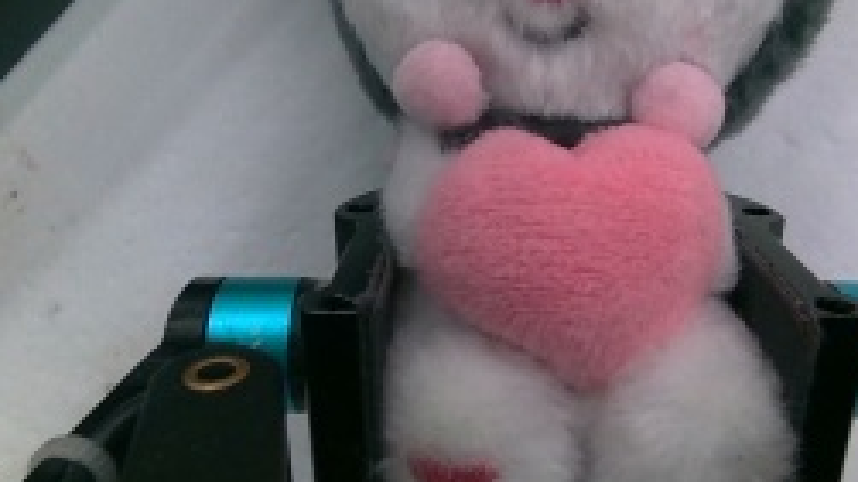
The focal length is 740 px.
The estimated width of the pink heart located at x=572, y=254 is 2.2cm.
